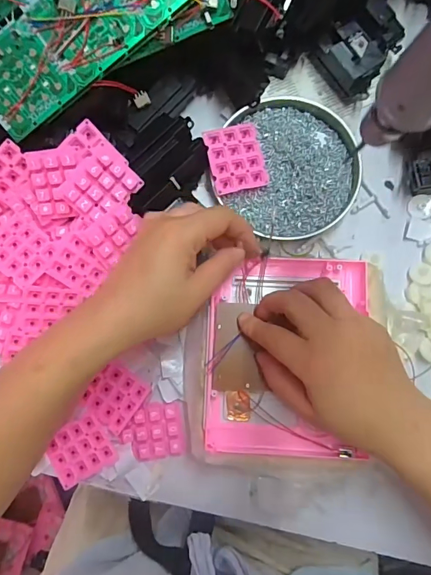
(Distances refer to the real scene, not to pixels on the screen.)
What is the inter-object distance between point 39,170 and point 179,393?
0.768 ft

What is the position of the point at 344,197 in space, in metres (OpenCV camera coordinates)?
(0.119, -0.083, 0.390)

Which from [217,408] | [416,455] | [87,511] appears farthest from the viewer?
[87,511]

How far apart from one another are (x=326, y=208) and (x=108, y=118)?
8.47 inches

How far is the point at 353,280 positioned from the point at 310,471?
0.536 ft

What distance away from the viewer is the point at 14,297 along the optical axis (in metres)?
0.360

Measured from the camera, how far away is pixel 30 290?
13.85 inches

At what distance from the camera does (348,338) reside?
0.971ft

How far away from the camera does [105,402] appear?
370mm

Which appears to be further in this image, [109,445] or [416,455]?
[109,445]

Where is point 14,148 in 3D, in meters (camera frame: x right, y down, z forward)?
(-0.178, -0.123, 0.357)

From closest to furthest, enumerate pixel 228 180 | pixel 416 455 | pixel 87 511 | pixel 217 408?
1. pixel 416 455
2. pixel 217 408
3. pixel 228 180
4. pixel 87 511

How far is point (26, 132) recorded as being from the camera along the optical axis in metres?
0.354

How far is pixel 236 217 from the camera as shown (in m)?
0.304

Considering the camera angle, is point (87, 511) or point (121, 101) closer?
point (121, 101)

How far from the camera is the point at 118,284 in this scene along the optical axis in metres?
0.280

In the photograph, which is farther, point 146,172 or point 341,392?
point 146,172

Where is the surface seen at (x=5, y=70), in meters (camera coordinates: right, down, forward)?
(-0.175, -0.181, 0.337)

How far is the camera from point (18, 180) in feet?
1.219

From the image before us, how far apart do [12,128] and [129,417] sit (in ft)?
0.894

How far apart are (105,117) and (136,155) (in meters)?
0.042

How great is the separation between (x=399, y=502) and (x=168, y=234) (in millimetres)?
311

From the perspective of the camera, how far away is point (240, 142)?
1.266 ft
